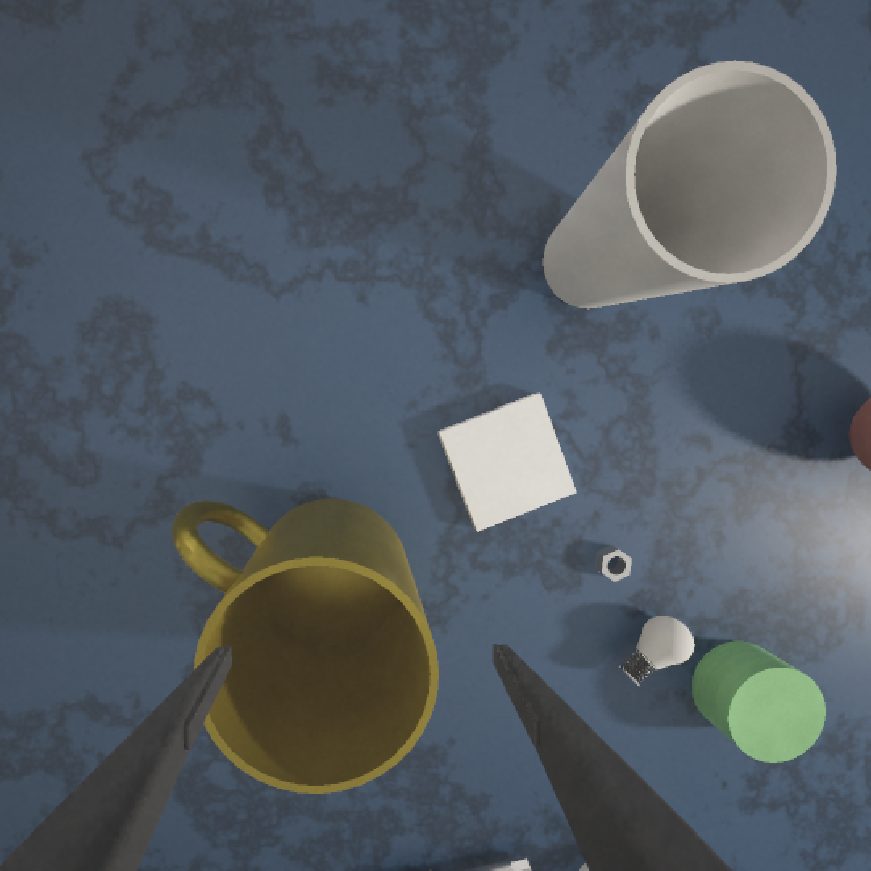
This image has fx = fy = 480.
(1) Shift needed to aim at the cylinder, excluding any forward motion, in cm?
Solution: 20.9cm right, 9.8cm down.
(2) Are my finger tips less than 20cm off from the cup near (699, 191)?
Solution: No.
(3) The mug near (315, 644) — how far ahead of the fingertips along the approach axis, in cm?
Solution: Around 14.7cm.
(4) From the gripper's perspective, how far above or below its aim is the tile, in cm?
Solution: 2.7cm up.
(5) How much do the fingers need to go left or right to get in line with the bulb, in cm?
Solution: 15.9cm right.
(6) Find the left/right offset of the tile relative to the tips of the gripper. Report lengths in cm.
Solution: 7.9cm right.
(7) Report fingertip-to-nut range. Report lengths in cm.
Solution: Around 21.1cm.
